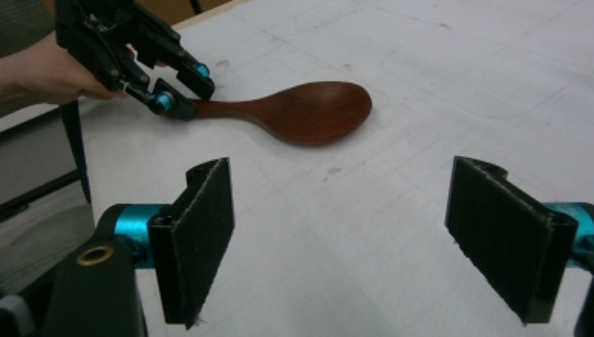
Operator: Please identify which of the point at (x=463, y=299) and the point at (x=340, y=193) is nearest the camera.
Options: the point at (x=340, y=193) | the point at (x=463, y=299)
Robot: the point at (x=463, y=299)
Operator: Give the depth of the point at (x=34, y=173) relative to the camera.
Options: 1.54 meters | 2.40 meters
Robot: 1.54 meters
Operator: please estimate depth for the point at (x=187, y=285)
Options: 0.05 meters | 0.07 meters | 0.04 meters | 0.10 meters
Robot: 0.07 meters
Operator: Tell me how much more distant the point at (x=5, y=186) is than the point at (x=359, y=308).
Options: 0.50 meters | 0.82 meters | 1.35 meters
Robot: 1.35 meters
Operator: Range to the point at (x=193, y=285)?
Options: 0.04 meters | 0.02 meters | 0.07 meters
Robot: 0.07 meters
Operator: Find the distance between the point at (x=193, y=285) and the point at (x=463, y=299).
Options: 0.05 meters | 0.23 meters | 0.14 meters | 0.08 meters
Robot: 0.14 meters
